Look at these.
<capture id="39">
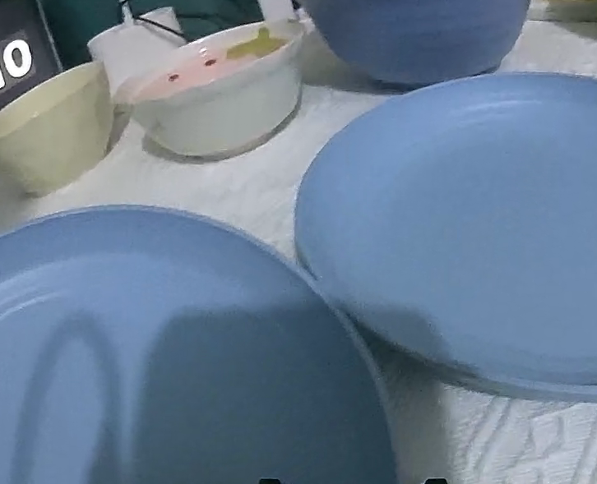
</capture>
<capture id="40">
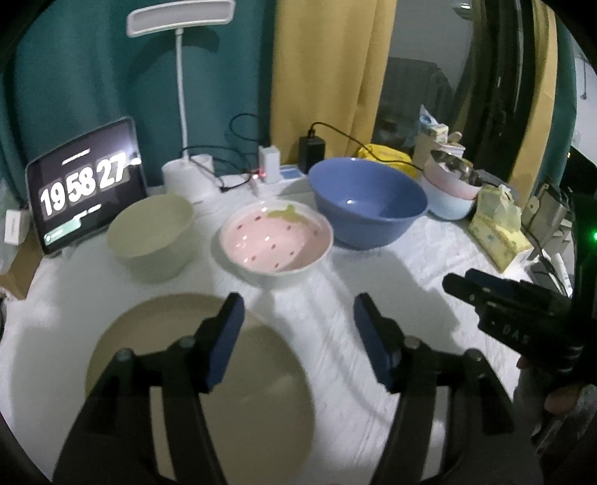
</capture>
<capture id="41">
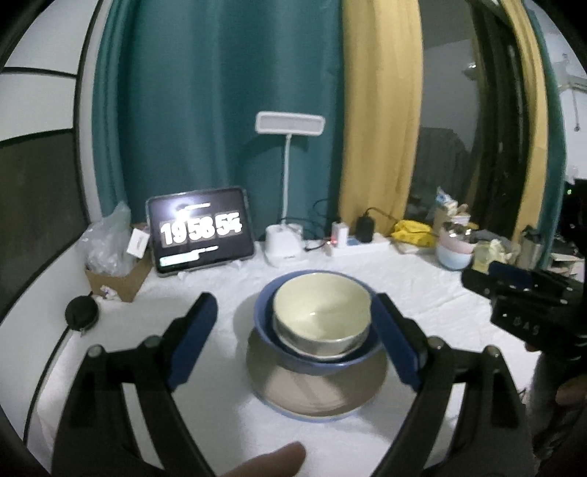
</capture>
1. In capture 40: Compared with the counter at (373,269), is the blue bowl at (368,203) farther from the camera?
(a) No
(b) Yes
(b)
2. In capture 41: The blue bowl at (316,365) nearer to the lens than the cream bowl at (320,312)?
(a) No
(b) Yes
(b)
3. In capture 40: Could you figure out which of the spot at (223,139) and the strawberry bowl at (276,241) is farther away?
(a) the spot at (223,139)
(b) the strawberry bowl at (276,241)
(a)
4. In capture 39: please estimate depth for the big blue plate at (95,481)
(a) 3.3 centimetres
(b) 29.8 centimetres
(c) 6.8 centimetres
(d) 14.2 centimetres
(d)
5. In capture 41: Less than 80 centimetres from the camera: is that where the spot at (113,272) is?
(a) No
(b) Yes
(b)
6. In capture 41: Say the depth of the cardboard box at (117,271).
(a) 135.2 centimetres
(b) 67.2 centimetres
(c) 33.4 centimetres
(c)
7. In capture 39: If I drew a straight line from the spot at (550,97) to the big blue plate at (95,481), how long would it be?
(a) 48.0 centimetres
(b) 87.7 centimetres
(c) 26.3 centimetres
(c)
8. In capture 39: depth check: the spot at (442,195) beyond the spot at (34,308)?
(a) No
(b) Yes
(b)
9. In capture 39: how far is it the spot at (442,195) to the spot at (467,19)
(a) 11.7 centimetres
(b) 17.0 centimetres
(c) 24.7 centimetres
(a)
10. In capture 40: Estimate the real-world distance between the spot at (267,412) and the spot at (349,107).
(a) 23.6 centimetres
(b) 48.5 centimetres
(b)
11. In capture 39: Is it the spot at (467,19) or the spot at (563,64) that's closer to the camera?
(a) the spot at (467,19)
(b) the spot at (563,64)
(a)
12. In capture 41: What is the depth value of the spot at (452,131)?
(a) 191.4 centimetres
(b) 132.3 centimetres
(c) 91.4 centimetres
(c)
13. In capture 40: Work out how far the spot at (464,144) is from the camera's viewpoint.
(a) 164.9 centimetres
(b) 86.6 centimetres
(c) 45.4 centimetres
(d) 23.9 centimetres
(b)
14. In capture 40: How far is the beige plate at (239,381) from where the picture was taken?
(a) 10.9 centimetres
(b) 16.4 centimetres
(b)
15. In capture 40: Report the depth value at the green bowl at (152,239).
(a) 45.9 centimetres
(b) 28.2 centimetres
(b)
